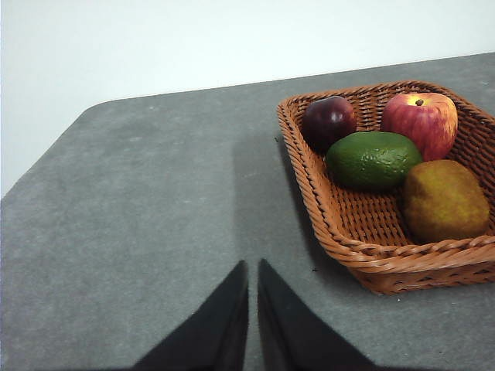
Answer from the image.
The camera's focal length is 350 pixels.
The real-world width of the green fruit at 368,160 is close to 5.5 cm.
As the crow flies, the green fruit at 368,160 to the red-and-yellow apple at 421,116 is 6.9 cm.
Tip to tip, the green fruit at 368,160 measures about 8.4 cm.
